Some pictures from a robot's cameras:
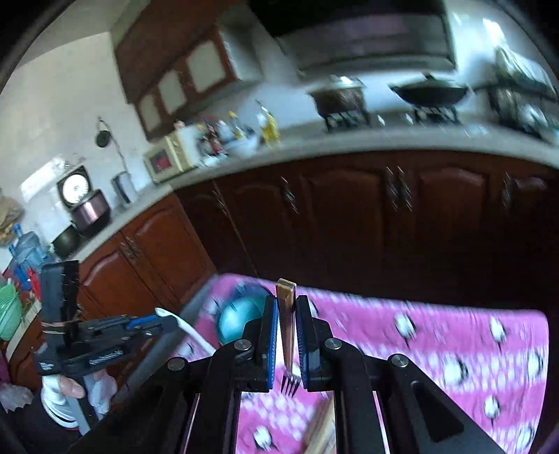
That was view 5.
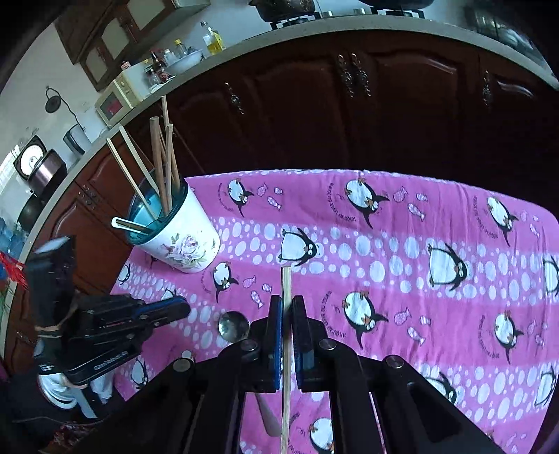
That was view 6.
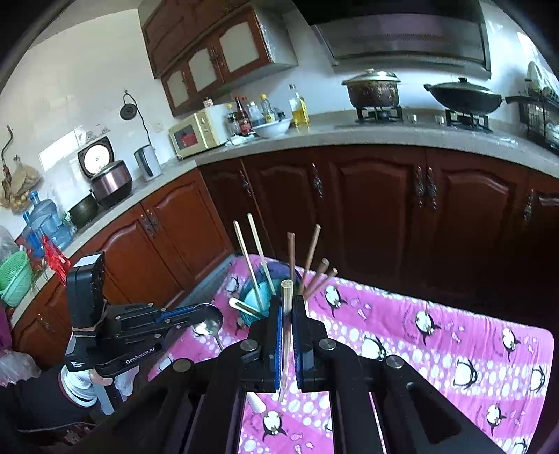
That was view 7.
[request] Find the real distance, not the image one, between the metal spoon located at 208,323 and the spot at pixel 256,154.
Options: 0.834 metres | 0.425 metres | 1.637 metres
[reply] 0.834 metres
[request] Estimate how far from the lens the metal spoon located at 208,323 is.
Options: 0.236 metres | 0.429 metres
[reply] 0.236 metres
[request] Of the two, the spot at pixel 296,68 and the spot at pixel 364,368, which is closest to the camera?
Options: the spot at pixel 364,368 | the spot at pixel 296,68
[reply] the spot at pixel 364,368
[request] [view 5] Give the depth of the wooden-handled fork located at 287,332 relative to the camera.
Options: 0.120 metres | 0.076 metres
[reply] 0.120 metres
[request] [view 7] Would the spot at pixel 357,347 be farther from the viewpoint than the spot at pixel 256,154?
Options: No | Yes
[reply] No
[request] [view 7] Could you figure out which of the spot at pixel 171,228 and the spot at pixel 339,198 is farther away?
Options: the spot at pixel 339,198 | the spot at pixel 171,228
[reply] the spot at pixel 171,228
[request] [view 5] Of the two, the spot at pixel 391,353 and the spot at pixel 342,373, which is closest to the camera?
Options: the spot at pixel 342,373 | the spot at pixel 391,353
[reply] the spot at pixel 342,373
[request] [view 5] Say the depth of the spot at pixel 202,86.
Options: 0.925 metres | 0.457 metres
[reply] 0.925 metres
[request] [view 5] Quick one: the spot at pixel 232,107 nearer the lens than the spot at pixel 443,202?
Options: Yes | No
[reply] No
